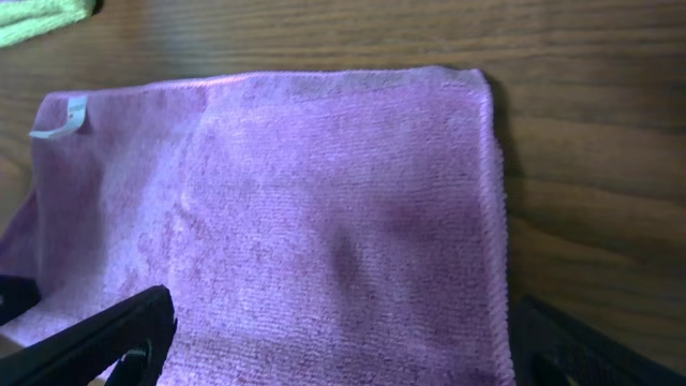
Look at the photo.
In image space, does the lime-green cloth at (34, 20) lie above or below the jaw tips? above
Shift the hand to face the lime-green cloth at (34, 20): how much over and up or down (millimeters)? left: 250 mm; up: 81 mm
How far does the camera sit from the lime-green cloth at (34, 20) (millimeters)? 281 mm
